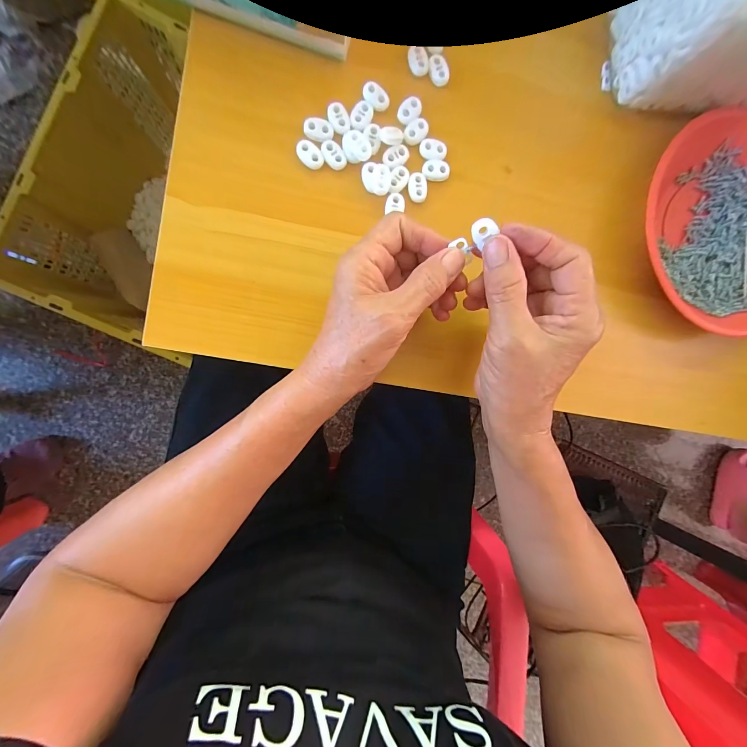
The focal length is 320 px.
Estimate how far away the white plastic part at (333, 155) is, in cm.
25.0
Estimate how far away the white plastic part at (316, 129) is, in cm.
24.4
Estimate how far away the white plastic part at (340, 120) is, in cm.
24.6
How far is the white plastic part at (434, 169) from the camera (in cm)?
26.2
